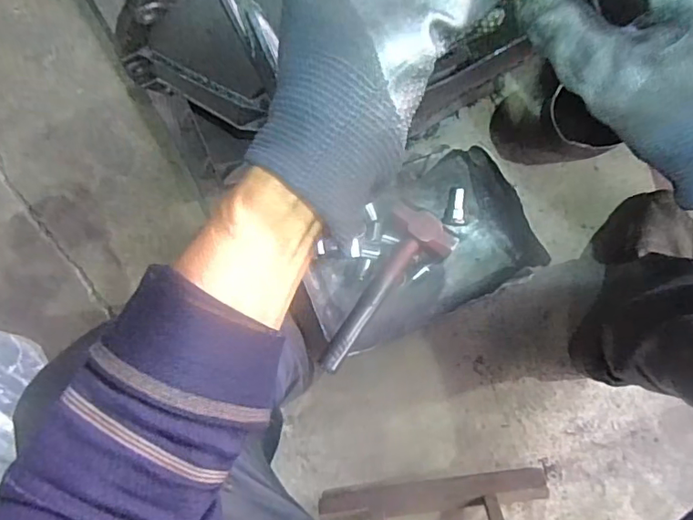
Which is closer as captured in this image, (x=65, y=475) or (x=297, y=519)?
(x=65, y=475)

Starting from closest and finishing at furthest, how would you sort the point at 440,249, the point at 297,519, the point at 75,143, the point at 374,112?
the point at 374,112 → the point at 297,519 → the point at 440,249 → the point at 75,143

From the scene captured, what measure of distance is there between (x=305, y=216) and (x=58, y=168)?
0.703 metres

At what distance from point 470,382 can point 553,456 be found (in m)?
0.152

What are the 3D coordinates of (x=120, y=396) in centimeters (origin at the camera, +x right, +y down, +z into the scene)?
(-9.6, 5.8, 23.0)

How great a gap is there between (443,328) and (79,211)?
0.559 meters

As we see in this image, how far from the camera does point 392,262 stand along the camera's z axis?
2.301 ft

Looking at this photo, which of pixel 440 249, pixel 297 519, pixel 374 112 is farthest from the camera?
pixel 440 249

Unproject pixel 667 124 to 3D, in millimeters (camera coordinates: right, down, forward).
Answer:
(130, -55, 214)

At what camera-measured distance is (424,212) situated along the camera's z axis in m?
0.702

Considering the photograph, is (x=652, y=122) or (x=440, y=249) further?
(x=440, y=249)

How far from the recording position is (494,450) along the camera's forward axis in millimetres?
751

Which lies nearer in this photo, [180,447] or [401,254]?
[180,447]

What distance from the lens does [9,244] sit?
32.07 inches

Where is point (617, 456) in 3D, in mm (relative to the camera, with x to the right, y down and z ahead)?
(374, 271, 728)

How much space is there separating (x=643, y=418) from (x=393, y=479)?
354 mm

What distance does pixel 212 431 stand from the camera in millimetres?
243

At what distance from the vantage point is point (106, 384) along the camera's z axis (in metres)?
0.233

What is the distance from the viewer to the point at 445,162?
0.711 metres

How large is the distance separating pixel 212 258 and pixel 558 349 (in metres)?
0.625

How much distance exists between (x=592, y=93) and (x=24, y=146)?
0.828 meters

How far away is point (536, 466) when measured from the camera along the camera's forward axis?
74.2 cm

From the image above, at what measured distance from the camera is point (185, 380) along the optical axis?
230 mm
